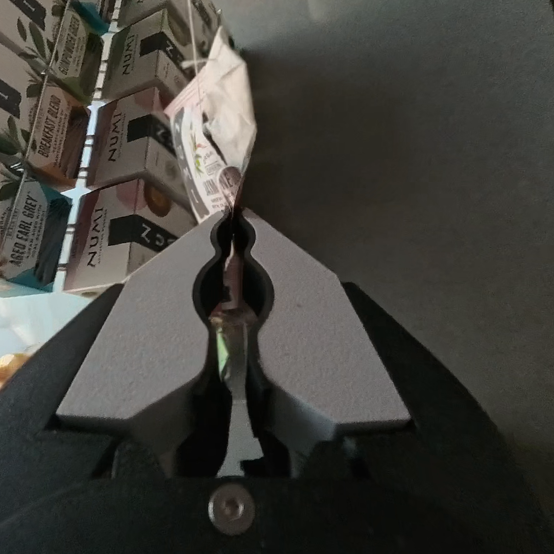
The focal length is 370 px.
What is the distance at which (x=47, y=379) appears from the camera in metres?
0.067

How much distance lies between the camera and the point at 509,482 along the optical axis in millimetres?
63

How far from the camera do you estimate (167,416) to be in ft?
0.220

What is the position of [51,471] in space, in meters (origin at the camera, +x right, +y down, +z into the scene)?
(-0.035, 0.030, 0.055)

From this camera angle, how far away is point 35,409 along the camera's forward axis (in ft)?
0.205

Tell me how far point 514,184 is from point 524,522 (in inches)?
12.73

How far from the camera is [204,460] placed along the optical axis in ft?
1.104

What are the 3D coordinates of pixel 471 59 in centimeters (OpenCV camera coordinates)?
(17.8, -20.7, 36.0)

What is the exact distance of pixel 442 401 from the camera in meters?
0.073

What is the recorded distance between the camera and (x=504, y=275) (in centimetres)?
30.6

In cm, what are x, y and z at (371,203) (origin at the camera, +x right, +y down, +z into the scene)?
(8.5, -7.1, 35.9)

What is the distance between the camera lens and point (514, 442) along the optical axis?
280mm

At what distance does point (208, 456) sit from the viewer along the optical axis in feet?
1.111
